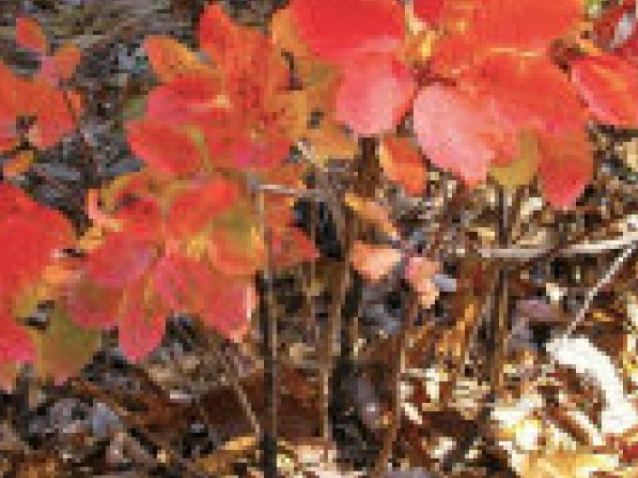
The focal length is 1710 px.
the bare twig at (x=582, y=245) camera range:
107.4 cm
the spot at (x=211, y=248) camera range:
78.1 cm
the small stick at (x=598, y=288) camera range:
112.4 cm
the spot at (x=354, y=24) camera range:
71.8 cm
